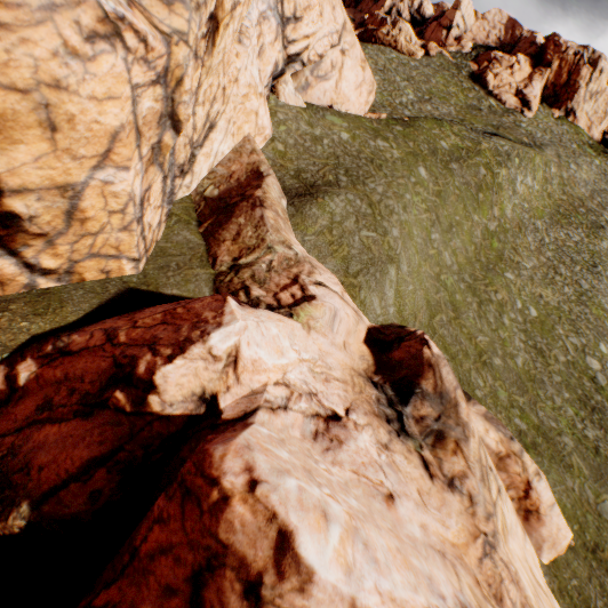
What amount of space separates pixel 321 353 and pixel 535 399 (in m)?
17.2

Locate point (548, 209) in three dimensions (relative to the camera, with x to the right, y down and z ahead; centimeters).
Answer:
(2812, -1095, 4102)

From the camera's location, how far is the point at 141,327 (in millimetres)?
11335

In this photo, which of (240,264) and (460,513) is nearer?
(460,513)

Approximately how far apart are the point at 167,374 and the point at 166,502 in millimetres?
3323

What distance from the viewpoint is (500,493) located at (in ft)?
49.2

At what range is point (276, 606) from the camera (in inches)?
231

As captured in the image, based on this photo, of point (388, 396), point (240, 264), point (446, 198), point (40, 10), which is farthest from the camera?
point (446, 198)

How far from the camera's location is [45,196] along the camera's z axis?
34.3 ft

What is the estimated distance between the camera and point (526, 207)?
37846mm

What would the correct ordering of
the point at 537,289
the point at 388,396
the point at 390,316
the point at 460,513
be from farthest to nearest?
the point at 537,289, the point at 390,316, the point at 388,396, the point at 460,513

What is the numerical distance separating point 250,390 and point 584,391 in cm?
2650

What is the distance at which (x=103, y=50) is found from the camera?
29.0 ft

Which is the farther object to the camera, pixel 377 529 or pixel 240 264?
pixel 240 264

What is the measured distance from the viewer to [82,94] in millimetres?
9166

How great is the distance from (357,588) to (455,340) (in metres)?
19.2

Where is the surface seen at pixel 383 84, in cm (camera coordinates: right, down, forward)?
(1118, -3100, 4922)

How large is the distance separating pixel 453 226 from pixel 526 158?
806 inches

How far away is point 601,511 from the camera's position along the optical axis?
19.2 meters

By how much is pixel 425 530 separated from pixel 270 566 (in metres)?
5.96

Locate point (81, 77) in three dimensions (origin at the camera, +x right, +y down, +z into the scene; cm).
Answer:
(-556, -570, 888)

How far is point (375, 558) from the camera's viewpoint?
7049 mm

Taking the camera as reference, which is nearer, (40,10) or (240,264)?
(40,10)
